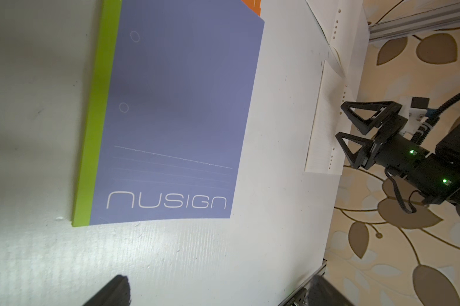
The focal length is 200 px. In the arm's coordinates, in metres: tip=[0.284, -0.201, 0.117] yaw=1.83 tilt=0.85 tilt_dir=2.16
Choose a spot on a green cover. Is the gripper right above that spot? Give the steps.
Green cover: at (106, 46)
Going straight down, the gripper lands at: (130, 220)
Offset right in the image: about -0.005 m
Offset up in the image: about 0.119 m
Image right, in the arm's axes = (cos(yaw), sin(yaw)) = (cos(1.83), sin(1.83)) = (-0.256, 0.967)
Image up, in the arm's axes = (-sin(yaw), cos(yaw)) = (-0.967, -0.256)
Move = offset right * image right + offset up * image up = -0.005 * (-0.256, 0.967) + 0.119 * (-0.967, -0.256) = (-0.114, -0.035) m
New position = tip + move = (0.284, -0.201) + (-0.114, -0.035) = (0.170, -0.236) m
Length of the move = sqrt((-0.114)^2 + (-0.035)^2) = 0.119 m
Lined up (within 0.02 m)? 0.119 >= 0.02, so no
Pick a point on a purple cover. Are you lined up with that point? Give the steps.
Purple cover: at (188, 44)
Going straight down, the gripper lands at: (130, 220)
Offset right in the image: about 0.062 m
Offset up in the image: about 0.137 m
Image right, in the arm's axes = (cos(yaw), sin(yaw)) = (cos(1.83), sin(1.83)) = (-0.256, 0.967)
Image up, in the arm's axes = (-sin(yaw), cos(yaw)) = (-0.967, -0.256)
Move = offset right * image right + offset up * image up = 0.062 * (-0.256, 0.967) + 0.137 * (-0.967, -0.256) = (-0.148, 0.025) m
New position = tip + move = (0.284, -0.201) + (-0.148, 0.025) = (0.136, -0.176) m
Length of the move = sqrt((-0.148)^2 + 0.025^2) = 0.150 m
Lined up (within 0.02 m)? 0.150 >= 0.02, so no
